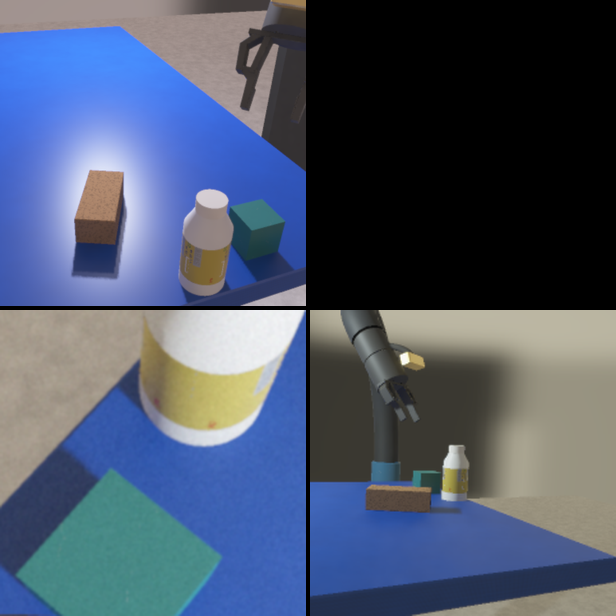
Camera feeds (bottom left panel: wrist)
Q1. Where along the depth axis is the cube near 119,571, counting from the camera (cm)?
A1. 21 cm

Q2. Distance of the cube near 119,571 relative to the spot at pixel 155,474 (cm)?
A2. 6 cm

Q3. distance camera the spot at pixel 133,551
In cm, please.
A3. 22 cm

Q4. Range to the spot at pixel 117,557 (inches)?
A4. 8 in

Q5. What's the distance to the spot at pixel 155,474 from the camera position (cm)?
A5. 27 cm

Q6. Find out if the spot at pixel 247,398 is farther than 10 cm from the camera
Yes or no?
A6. yes

